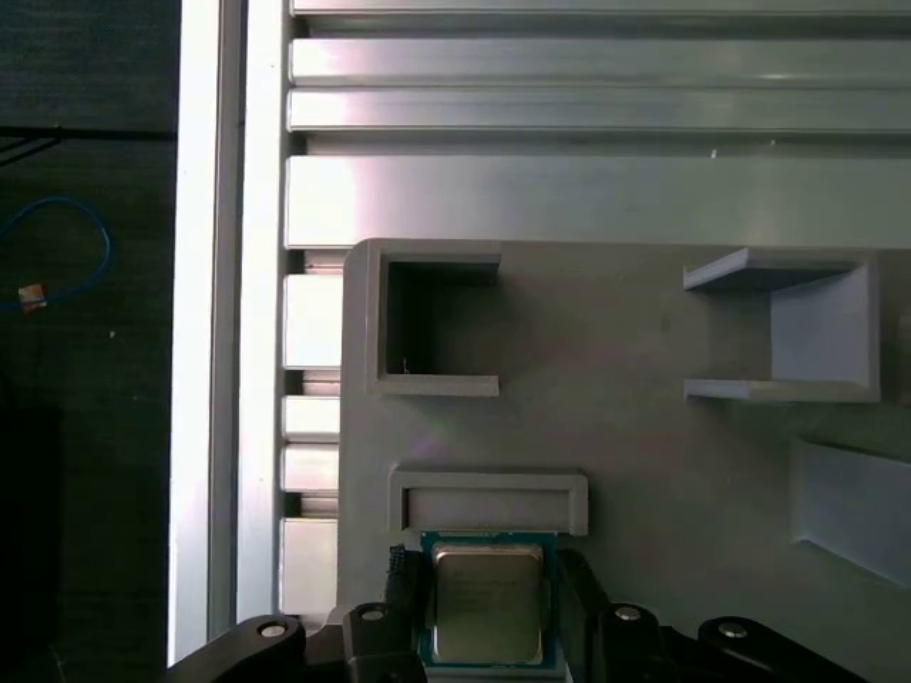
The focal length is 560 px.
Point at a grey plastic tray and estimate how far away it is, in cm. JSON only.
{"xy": [584, 337], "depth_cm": 17.7}
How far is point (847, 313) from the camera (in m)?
0.142
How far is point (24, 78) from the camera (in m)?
1.081
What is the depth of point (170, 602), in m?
0.184
